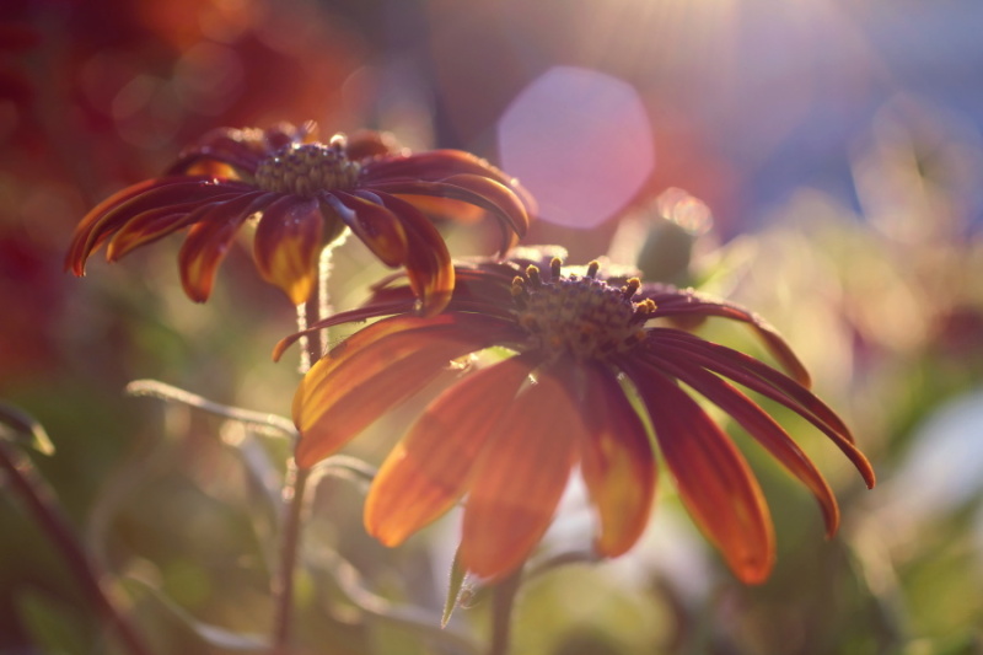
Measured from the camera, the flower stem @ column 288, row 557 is 16.4 centimeters away.
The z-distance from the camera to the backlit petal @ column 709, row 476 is 14.4 centimeters.
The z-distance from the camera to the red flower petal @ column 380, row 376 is 14.6 centimeters.
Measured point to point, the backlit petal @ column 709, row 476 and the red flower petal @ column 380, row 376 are 3.6 centimeters apart.
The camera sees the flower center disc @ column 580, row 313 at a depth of 16.6 centimeters.
